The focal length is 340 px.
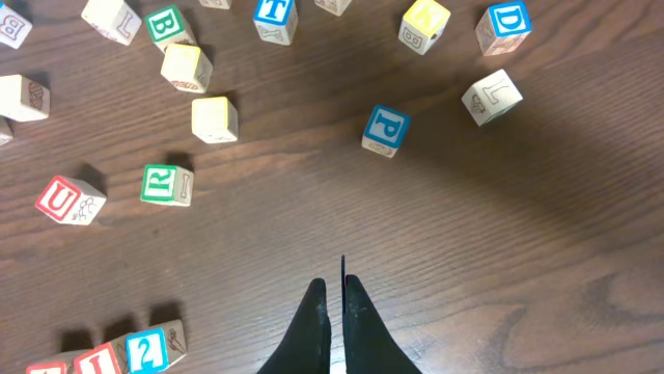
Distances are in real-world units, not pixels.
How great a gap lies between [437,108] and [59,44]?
0.373 metres

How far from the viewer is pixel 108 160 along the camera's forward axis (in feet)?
1.009

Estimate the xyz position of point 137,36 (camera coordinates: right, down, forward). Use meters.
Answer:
(-0.189, -0.146, 0.329)

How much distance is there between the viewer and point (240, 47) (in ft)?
1.055

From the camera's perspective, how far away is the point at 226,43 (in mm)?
323

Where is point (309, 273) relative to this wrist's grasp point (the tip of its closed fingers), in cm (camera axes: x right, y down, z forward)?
(-1.6, 3.9, 18.8)

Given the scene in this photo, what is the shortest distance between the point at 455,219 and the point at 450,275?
0.153ft

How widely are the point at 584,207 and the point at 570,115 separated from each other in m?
0.082

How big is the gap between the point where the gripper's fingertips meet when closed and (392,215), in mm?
201

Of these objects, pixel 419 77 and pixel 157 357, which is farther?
pixel 419 77

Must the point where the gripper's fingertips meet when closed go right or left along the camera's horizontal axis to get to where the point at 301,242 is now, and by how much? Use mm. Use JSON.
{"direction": "left", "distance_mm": 23}

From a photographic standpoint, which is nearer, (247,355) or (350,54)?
(247,355)

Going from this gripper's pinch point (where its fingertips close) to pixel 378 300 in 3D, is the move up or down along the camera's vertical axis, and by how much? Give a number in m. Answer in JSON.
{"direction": "down", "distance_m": 0.060}

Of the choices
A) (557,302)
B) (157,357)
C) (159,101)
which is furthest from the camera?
(159,101)

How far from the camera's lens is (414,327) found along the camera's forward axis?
0.892 ft

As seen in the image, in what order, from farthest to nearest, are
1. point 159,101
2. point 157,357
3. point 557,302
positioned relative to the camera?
point 159,101, point 557,302, point 157,357

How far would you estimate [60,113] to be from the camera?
0.318 meters

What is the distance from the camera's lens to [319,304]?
0.076 meters

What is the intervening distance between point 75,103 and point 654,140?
20.76 inches

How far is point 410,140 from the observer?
29.8cm

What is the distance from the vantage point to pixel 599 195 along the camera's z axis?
0.283 m

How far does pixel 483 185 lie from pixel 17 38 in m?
0.464

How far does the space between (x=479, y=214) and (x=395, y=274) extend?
0.289 feet

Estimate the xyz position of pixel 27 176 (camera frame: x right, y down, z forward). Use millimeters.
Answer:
(-279, -9, 308)

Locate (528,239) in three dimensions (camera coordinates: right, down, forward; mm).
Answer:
(167, 45, 280)

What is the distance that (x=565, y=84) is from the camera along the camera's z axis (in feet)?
0.990

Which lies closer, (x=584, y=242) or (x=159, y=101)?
(x=584, y=242)
